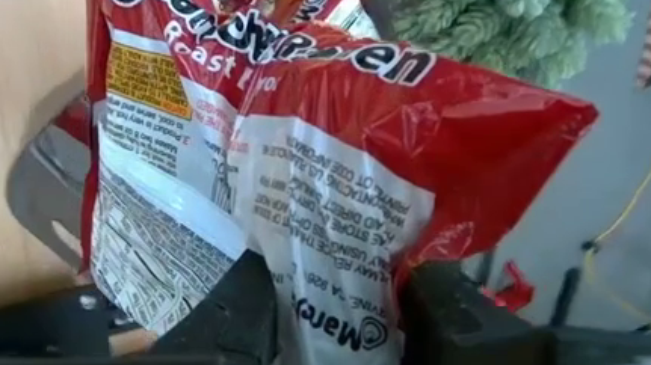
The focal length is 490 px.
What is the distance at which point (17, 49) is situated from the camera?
0.755 ft

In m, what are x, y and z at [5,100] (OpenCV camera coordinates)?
(-0.167, -0.043, 0.235)

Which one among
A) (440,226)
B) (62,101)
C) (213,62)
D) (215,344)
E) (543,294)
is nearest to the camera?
(215,344)

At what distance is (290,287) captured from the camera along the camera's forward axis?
0.273 feet

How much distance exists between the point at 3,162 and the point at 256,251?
0.733 ft

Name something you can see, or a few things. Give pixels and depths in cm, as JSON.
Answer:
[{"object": "crinkly red-and-silver ramen packet", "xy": [296, 151], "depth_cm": 8.5}]

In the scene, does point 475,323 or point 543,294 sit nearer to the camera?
point 475,323

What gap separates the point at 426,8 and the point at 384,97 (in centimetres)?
20.2

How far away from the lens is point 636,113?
7.612 ft

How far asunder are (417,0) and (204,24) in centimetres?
18.9

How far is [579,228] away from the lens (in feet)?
8.032

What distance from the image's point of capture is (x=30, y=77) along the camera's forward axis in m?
0.238

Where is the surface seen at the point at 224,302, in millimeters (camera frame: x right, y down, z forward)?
(-15, 18, 71)

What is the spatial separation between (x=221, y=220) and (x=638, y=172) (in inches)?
112.86

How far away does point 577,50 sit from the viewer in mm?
264

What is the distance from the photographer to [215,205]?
0.340 ft

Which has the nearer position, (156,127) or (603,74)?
(156,127)

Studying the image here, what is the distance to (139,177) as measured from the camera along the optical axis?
4.59 inches
